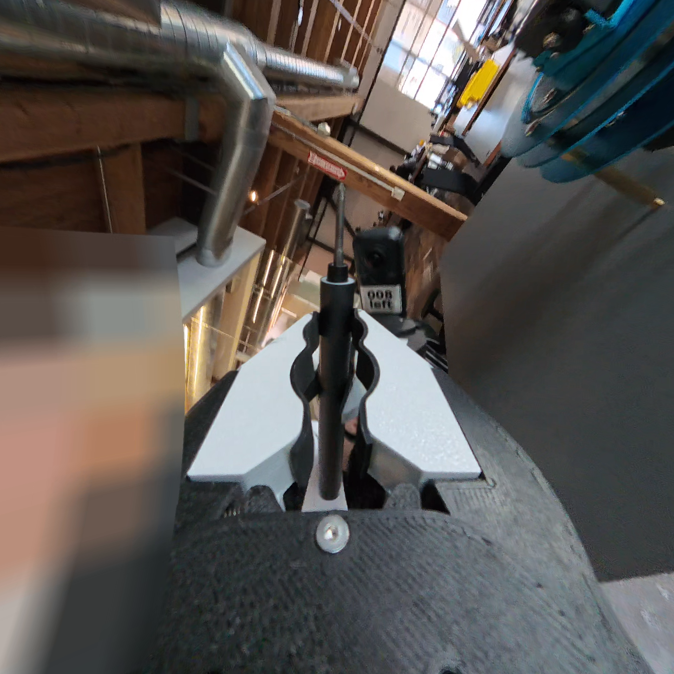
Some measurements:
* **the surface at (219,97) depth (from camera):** 239 centimetres.
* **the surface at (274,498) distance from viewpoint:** 6 centimetres.
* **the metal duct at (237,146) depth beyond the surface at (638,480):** 230 centimetres.
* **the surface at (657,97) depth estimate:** 11 centimetres.
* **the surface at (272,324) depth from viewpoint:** 460 centimetres.
